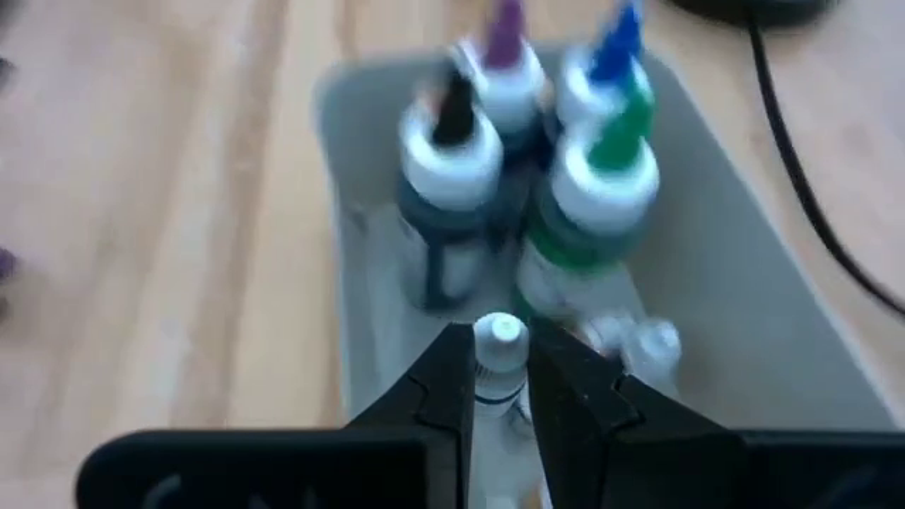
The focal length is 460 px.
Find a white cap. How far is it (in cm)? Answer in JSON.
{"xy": [454, 174], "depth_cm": 12.9}
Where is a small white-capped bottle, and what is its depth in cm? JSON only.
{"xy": [501, 331], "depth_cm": 10.2}
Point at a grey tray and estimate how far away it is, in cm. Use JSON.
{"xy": [771, 375], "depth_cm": 14.6}
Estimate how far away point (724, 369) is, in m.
0.167
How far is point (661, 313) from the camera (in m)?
0.199
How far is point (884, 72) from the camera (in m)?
0.306
